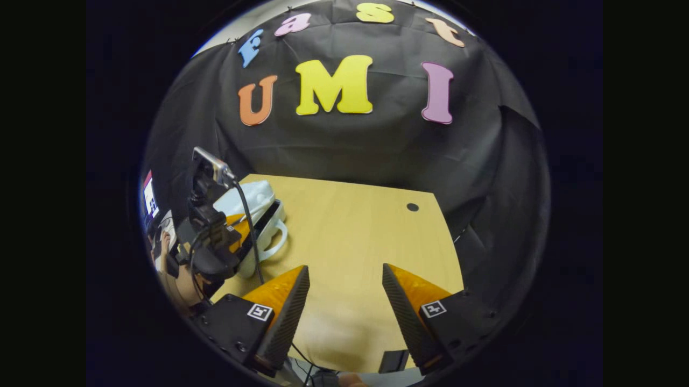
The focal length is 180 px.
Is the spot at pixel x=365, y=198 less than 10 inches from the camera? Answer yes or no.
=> No.
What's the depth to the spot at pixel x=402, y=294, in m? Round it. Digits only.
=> 0.09
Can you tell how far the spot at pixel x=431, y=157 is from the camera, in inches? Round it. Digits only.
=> 28
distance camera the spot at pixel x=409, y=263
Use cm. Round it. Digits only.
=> 45
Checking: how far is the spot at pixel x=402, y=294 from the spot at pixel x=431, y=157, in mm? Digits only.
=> 777
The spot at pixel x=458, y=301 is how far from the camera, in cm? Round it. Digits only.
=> 6
